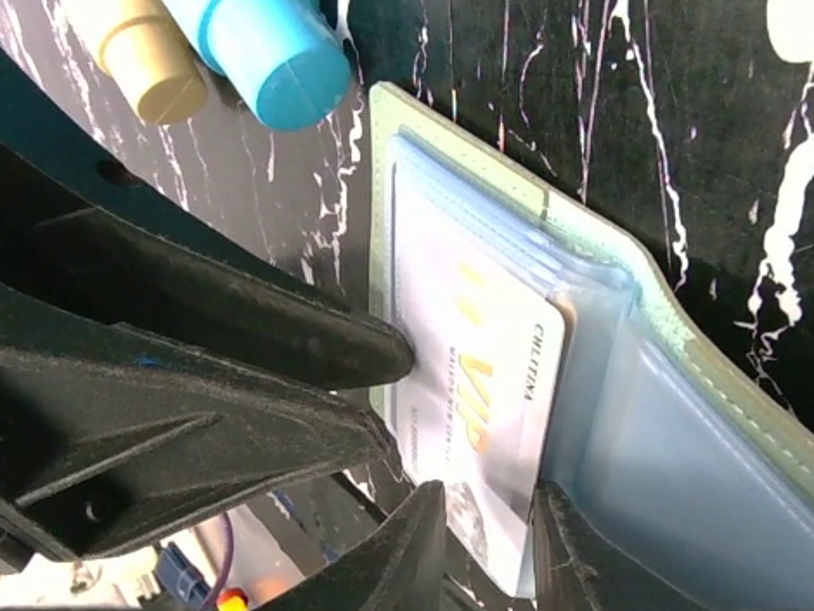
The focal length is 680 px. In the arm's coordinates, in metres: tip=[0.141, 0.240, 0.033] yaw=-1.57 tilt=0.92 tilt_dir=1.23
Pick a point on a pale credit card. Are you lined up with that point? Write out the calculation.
Pale credit card: at (471, 405)
Spot straight below the gripper: (510, 486)
Offset right in the picture ≈ -0.014 m
Offset up in the picture ≈ 0.015 m
Picture right, in the arm's axes = (cos(yaw), sin(yaw)) = (cos(-1.57), sin(-1.57)) = (0.001, -1.000)
Picture up, in the arm's axes = (-sin(yaw), cos(yaw)) = (1.000, 0.001)
Move = offset right × picture right + offset up × picture up = -0.014 × (0.001, -1.000) + 0.015 × (1.000, 0.001) = (0.015, 0.014) m
New position = tip + move = (0.141, 0.240) + (0.015, 0.014) = (0.156, 0.254) m
Distance to move = √(0.015² + 0.014²) = 0.021 m
Lined up (within 0.02 m)? 0.021 ≥ 0.02, so no
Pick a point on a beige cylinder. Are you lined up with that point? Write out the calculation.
Beige cylinder: at (134, 38)
Spot straight below the gripper: (510, 486)
Offset right in the picture ≈ -0.176 m
Offset up in the picture ≈ 0.076 m
Picture right, in the arm's axes = (cos(yaw), sin(yaw)) = (cos(-1.57), sin(-1.57)) = (0.001, -1.000)
Picture up, in the arm's axes = (-sin(yaw), cos(yaw)) = (1.000, 0.001)
Move = offset right × picture right + offset up × picture up = -0.176 × (0.001, -1.000) + 0.076 × (1.000, 0.001) = (0.076, 0.176) m
New position = tip + move = (0.141, 0.240) + (0.076, 0.176) = (0.217, 0.416) m
Distance to move = √(0.076² + 0.176²) = 0.192 m
Lined up (within 0.02 m)? 0.192 ≥ 0.02, so no
